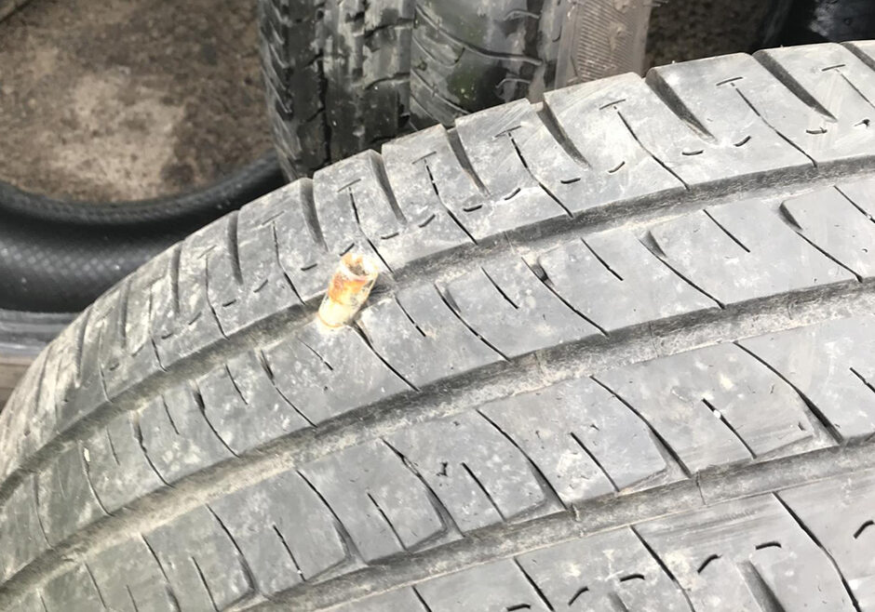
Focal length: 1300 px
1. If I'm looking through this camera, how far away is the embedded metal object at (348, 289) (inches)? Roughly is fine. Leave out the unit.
16
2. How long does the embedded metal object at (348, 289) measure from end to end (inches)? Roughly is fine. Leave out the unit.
1
